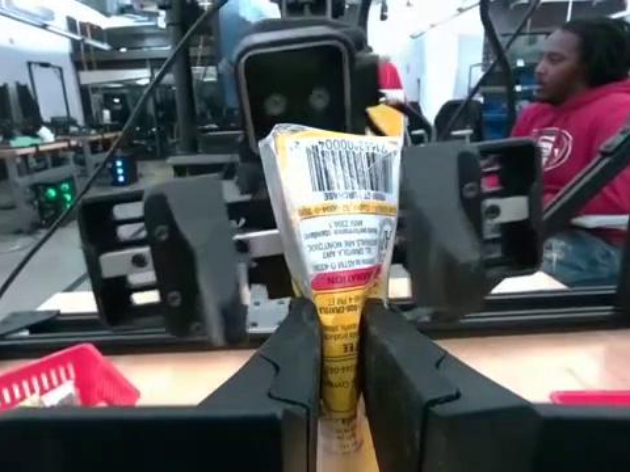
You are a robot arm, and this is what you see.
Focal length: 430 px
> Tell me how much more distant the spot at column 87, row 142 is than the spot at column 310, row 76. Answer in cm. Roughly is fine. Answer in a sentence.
The spot at column 87, row 142 is more remote from the camera than the spot at column 310, row 76 by 417cm.
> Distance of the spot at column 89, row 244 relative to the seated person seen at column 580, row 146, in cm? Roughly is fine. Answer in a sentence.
The estimated distance from the spot at column 89, row 244 to the seated person seen at column 580, row 146 is 147cm.
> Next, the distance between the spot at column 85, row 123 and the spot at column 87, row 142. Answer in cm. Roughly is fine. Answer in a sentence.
The actual distance between the spot at column 85, row 123 and the spot at column 87, row 142 is close to 51cm.
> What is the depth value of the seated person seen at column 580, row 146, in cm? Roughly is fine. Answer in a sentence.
The seated person seen at column 580, row 146 appears at a camera distance of 130cm.
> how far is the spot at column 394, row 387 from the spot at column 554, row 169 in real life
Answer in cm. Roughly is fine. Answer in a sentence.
The segment joining the spot at column 554, row 169 and the spot at column 394, row 387 has a length of 151cm.
